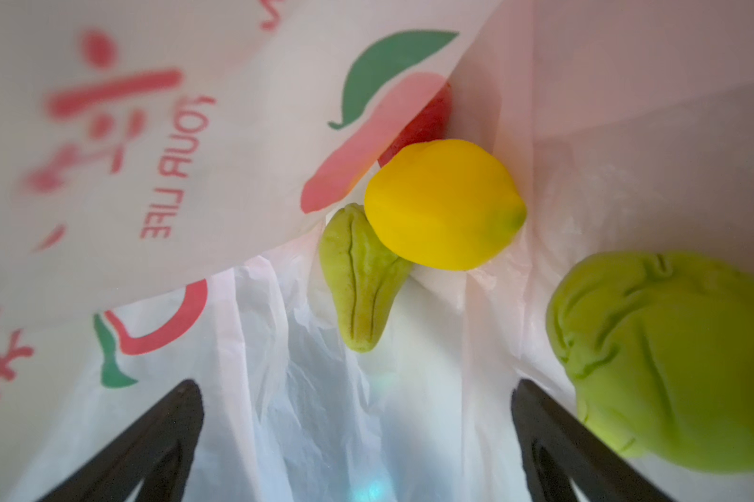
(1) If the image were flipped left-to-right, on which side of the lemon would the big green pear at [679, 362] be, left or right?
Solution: left
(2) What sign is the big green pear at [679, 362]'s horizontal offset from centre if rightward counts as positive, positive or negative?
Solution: positive
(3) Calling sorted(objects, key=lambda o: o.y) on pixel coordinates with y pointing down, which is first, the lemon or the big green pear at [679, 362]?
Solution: the lemon
